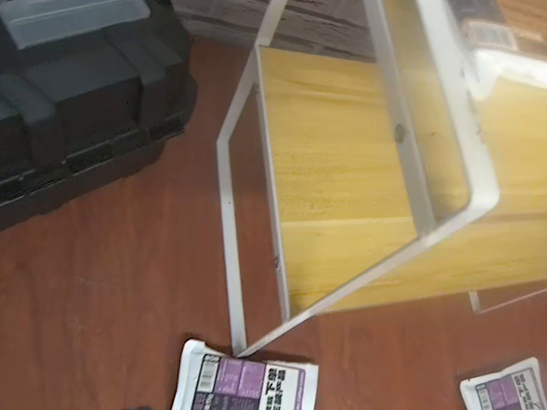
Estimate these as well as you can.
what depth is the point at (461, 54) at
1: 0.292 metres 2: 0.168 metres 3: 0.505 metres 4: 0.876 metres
2
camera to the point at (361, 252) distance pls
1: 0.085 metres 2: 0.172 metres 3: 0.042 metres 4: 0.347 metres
4
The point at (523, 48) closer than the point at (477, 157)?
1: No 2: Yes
1
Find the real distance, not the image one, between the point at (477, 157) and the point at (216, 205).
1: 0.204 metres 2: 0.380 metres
2
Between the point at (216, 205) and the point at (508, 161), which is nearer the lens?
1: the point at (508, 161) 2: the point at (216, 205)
1
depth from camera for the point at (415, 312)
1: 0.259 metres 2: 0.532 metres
2
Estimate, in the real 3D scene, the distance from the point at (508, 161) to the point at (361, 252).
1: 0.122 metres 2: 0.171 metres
2
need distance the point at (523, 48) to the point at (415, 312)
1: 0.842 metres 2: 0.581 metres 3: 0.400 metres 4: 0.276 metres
3
